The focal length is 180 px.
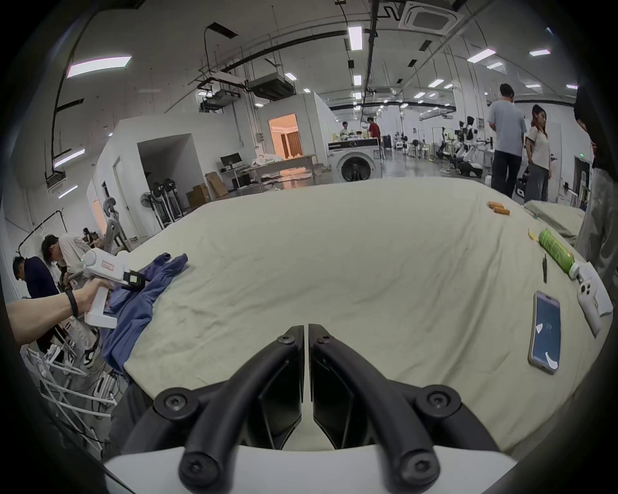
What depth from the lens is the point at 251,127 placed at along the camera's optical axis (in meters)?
5.646

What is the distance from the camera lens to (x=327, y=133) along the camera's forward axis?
6.513 meters

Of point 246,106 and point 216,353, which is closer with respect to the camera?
point 216,353

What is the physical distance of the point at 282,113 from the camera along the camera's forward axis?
574.3 cm

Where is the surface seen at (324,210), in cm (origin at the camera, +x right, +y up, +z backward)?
(5.6, 13.4, -65.6)

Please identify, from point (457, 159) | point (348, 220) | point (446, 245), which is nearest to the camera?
point (446, 245)

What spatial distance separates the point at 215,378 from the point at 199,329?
0.110 metres

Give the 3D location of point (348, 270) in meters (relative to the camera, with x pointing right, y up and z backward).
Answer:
(0.075, -0.045, -0.342)

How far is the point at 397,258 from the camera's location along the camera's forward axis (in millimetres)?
343

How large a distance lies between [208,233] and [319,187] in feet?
2.064

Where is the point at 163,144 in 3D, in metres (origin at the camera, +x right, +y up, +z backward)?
(-4.460, 3.144, -3.844)

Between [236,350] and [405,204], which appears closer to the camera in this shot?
[236,350]

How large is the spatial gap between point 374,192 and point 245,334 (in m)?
0.749

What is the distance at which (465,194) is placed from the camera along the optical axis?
59.3cm

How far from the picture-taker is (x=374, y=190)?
2.544ft

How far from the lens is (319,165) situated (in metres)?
6.424

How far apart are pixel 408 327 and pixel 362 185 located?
2.757ft

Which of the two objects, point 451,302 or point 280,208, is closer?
point 451,302

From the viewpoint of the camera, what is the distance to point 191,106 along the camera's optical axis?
4335 mm

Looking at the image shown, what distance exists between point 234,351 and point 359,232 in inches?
15.40

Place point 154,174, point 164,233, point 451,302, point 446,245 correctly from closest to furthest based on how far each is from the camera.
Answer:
point 451,302 < point 446,245 < point 164,233 < point 154,174

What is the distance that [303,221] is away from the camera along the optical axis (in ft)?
1.956

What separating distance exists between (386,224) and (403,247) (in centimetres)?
12.2
